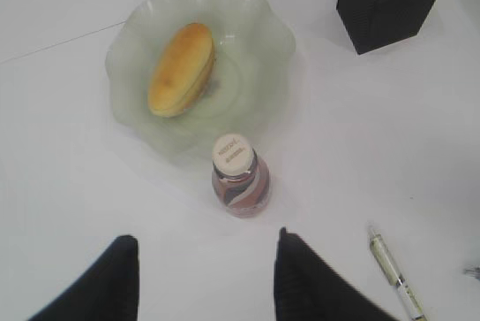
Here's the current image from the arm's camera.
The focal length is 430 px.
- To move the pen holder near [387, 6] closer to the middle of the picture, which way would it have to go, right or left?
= left
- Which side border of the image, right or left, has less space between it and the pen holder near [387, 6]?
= right
